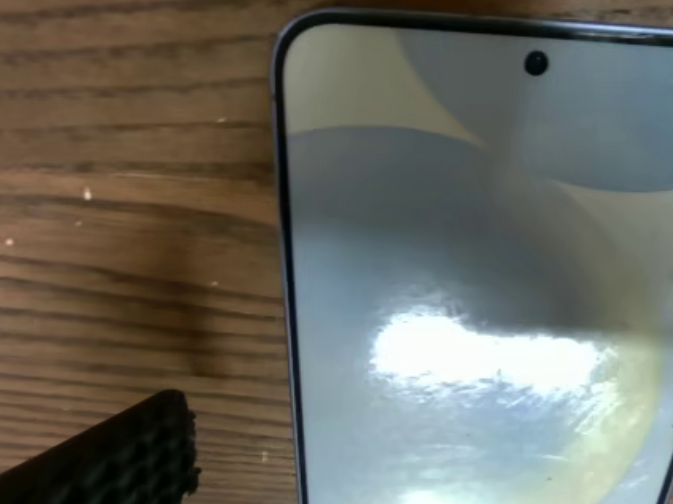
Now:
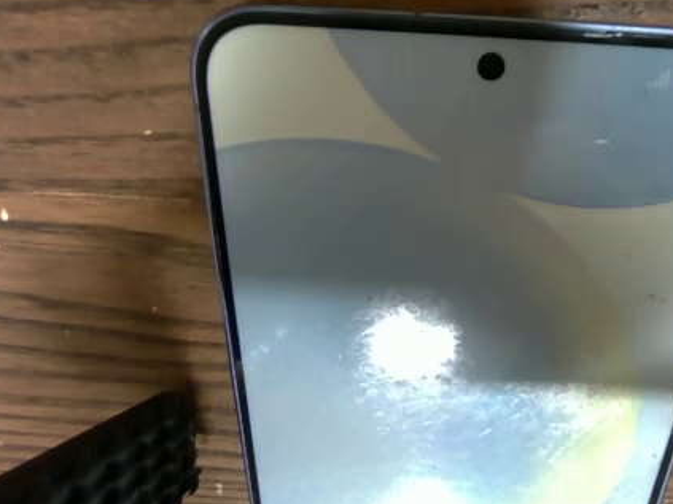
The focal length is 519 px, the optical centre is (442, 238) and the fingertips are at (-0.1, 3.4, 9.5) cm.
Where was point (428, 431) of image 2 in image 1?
[465, 400]
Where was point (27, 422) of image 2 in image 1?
[92, 388]
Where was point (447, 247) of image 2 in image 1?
[490, 225]
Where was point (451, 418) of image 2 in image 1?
[486, 387]
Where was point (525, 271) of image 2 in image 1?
[561, 248]
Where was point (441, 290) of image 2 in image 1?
[482, 265]
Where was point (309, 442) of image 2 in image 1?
[350, 410]
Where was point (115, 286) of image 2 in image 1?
[180, 262]
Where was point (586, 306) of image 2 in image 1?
[615, 283]
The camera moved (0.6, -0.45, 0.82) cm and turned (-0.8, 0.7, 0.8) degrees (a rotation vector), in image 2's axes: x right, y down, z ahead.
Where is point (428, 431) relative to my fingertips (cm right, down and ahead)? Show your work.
In image 1: (465, 400)
Lens distortion: small
Without the rotation = (465, 400) rotated by (0.8, -0.7, -0.8) degrees = (461, 392)
Shift in y = 392 − 431 = -39 px
Pixels from centre = 392 − 238 = 154 px
Depth = (focal length × move down − pixels from centre × move ahead) / shift = (519 × (-0.45) − 154 × 0.82) / (-39) = (-233.55 − 126.28) / (-39) = -359.83 / (-39) = 9.2 cm
Right of the camera = (x − centre x) × depth / focal length = (428 − 442) × 9.2 / 519 = -0.2 cm
Down from the camera = (y − centre y) × depth / focal length = (431 − 238) × 9.2 / 519 = 3.4 cm
Offset = (right, down, depth) − fingertips = (-0.2, 3.4, 9.2) − (-0.1, 3.4, 9.5) = (-0.1, 0.0, -0.3) cm
Is that point where the fingertips would close? yes
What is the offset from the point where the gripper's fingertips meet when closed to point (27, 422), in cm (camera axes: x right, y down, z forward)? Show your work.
In image 1: (92, 388)
Lens distortion: small
Without the rotation = (92, 388) rotated by (0.8, -0.7, -0.8) degrees = (86, 386)
Shift in x = 86 − 27 = 59 px
Pixels from centre = 86 − 442 = -356 px
Depth = (focal length × move right − pixels from centre × move ahead) / shift = (519 × 0.6 − (-356) × 0.82) / 59 = (311.4 − (-291.92)) / 59 = 603.32 / 59 = 10.2 cm
Right of the camera ≈ -8.3 cm
Down from the camera ≈ 3.7 cm
Offset = (right, down, depth) − fingertips = (-8.3, 3.7, 10.2) − (-0.1, 3.4, 9.5) = (-8.2, 0.3, 0.7) cm
Is that point where the fingertips would close? no
